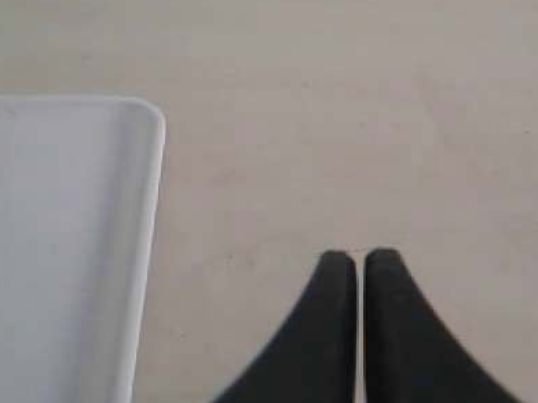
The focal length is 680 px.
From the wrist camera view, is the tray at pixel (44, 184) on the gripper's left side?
yes

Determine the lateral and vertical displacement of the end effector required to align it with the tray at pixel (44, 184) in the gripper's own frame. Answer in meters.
0.169 m to the left, 0.090 m down

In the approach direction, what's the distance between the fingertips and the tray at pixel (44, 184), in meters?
0.233 m

